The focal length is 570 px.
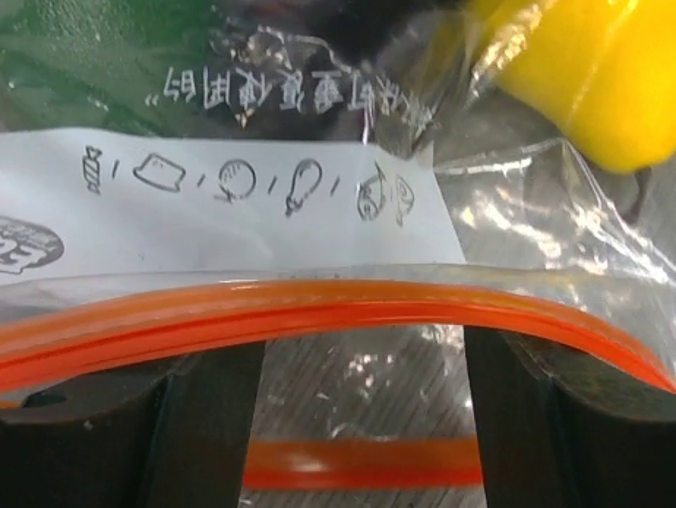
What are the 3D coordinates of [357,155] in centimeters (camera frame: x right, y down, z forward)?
(0.4, -2.2, 12.6)

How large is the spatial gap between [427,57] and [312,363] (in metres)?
0.09

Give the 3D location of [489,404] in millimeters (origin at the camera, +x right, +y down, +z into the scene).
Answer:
(31, 31, 117)

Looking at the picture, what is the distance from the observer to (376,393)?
6.68 inches

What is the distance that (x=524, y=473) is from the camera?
0.09 m

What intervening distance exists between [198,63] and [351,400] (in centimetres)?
10.1

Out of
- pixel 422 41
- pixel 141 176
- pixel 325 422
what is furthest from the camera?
pixel 325 422

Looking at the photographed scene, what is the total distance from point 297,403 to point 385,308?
0.08 meters

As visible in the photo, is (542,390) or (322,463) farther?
(322,463)

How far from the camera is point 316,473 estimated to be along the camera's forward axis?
0.16m

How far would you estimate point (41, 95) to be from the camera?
0.425ft

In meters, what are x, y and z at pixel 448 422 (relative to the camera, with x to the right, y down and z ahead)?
(0.032, 0.049, 0.168)

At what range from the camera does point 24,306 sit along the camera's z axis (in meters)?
0.12

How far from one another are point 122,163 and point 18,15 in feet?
0.15

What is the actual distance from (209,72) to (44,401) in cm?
8.3

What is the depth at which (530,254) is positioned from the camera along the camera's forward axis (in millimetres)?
174

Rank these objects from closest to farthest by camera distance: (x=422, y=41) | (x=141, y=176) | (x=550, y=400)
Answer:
(x=550, y=400), (x=141, y=176), (x=422, y=41)

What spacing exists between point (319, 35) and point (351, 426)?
0.11 m

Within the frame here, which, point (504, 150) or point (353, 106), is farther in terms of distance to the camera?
point (504, 150)

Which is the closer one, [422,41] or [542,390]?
[542,390]

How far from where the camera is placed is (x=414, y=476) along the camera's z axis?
161mm

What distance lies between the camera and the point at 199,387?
95 mm

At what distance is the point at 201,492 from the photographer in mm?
98
